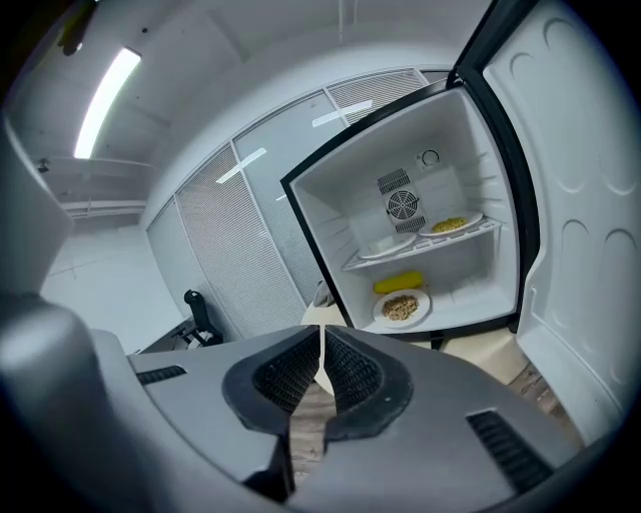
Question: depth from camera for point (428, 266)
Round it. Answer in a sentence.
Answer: The camera's distance to point (428, 266) comes out to 40 centimetres.

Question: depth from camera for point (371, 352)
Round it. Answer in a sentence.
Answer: The camera's distance to point (371, 352) comes out to 6 centimetres.

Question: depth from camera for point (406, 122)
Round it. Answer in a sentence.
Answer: The camera's distance to point (406, 122) comes out to 19 centimetres.

